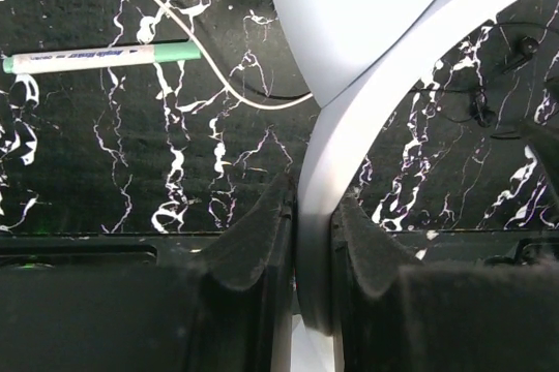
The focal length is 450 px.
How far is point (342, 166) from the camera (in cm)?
10.5
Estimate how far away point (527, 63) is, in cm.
39.2
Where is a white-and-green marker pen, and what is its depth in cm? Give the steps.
Pixel: (160, 52)
Edge pixels: (3, 65), (198, 50)
Span in pixels = sqrt((198 - 3)^2 + (65 - 50)^2) = 196 px
True span: about 12.1 cm
Distance = focal length * true span / span in pixels = 450 * 12.1 / 196 = 27.8 cm
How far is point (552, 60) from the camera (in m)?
0.397
